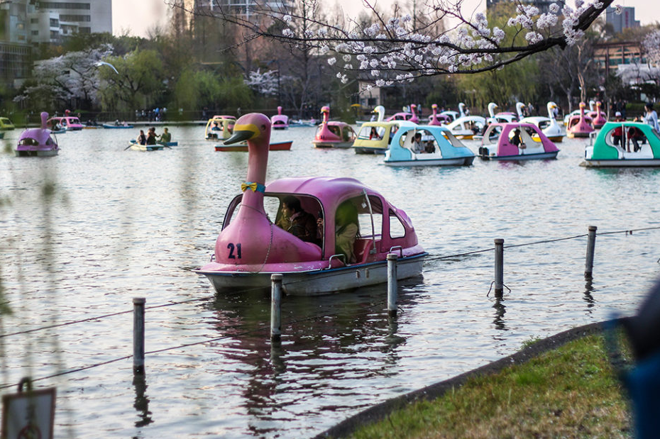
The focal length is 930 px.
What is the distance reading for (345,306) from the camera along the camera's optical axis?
13728mm

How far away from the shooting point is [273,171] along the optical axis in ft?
125

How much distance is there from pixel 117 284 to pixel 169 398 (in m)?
6.93

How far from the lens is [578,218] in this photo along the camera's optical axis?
24.6 metres

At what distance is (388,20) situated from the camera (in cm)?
1317

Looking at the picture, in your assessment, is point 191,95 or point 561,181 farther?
point 561,181

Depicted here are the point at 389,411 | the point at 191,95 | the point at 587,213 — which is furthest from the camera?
the point at 587,213

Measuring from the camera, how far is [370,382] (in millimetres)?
9855

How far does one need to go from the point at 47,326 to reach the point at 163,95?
170cm

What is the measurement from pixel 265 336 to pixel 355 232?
3188 millimetres

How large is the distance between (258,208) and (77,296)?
373 centimetres

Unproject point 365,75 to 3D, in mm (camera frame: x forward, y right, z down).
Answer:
(9937, 375, -1539)

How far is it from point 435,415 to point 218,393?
3.07m

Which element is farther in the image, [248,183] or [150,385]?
[248,183]

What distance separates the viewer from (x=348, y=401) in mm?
9155

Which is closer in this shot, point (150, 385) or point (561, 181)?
point (150, 385)

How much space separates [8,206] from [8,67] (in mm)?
693

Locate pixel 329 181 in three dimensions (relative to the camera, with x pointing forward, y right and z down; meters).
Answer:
(14.37, -0.01, -0.58)

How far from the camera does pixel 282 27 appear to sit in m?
3.67

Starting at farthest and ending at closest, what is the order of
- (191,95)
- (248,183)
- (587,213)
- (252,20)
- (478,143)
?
(478,143), (587,213), (248,183), (252,20), (191,95)

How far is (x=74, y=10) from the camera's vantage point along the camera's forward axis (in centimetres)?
192

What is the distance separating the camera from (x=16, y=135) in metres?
2.65

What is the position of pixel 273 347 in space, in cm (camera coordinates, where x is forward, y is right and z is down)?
(1123, -68, 154)
